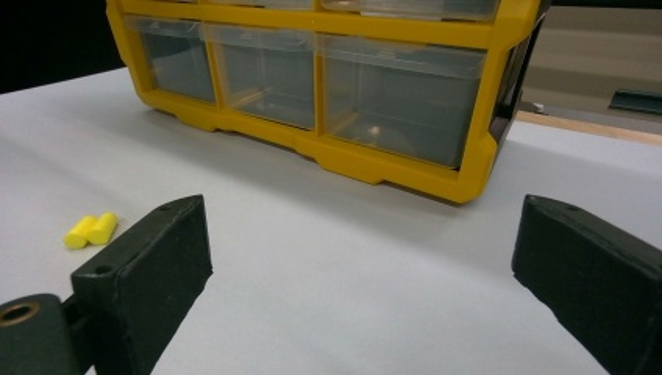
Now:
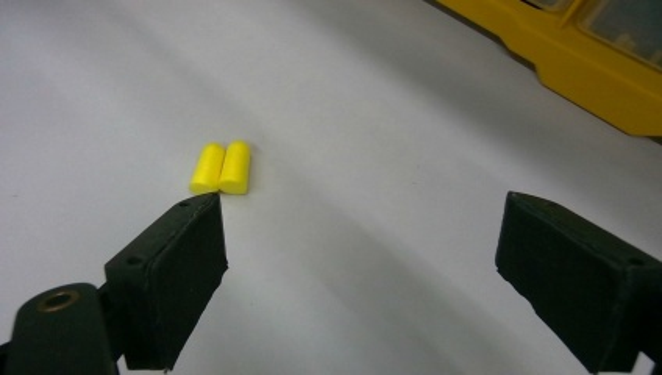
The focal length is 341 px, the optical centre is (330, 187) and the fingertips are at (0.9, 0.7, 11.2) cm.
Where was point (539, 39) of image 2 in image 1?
[308, 143]
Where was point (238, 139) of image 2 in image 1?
[108, 211]
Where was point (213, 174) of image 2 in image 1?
[84, 229]
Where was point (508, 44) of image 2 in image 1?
[297, 150]
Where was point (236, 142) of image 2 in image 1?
[106, 212]
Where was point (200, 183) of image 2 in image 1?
[74, 234]
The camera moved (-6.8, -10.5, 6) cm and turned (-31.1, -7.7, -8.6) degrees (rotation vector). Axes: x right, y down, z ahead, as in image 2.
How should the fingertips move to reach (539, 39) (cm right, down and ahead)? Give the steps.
Same point in image 1: (308, 143)
Lens distortion: small
Corrected for the turn = (308, 143) rotated by (31.1, 7.7, 8.6) degrees = (381, -84)
Parallax in x = 381 - 539 = -158 px
Pixels from centre = 381 - 330 = 51 px
Depth = (focal length * move right - pixels from centre * move ahead) / parallax = (341 * (-6.8) - 51 * 6) / (-158) = (-2318.8 - 306) / (-158) = -2624.8 / (-158) = 16.6 cm
Right of the camera: about 10.3 cm
Down from the camera: about -7.3 cm
Offset = (right, down, depth) - fingertips = (10.3, -7.3, 16.6) - (0.9, 0.7, 11.2) = (9.4, -8.0, 5.4) cm
Would closing now pinch that exact spot? no
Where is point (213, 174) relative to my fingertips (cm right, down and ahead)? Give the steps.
Same point in image 1: (84, 229)
Lens distortion: small
Corrected for the turn = (84, 229) rotated by (31.1, 7.7, 8.6) degrees = (136, 3)
Parallax in y = 3 - 174 = -171 px
Pixels from centre = 3 - 187 = -184 px
Depth = (focal length * move down - pixels from centre * move ahead) / parallax = (341 * (-10.5) - (-184) * 6) / (-171) = (-3580.5 - (-1104)) / (-171) = -2476.5 / (-171) = 14.5 cm
Right of the camera = (x - centre x) * depth / focal length = (213 - 330) * 14.5 / 341 = -5.0 cm
Down from the camera = (y - centre y) * depth / focal length = (174 - 187) * 14.5 / 341 = -0.6 cm
Offset = (right, down, depth) - fingertips = (-5.0, -0.6, 14.5) - (0.9, 0.7, 11.2) = (-5.9, -1.3, 3.3) cm
Would closing now pinch that exact spot? no
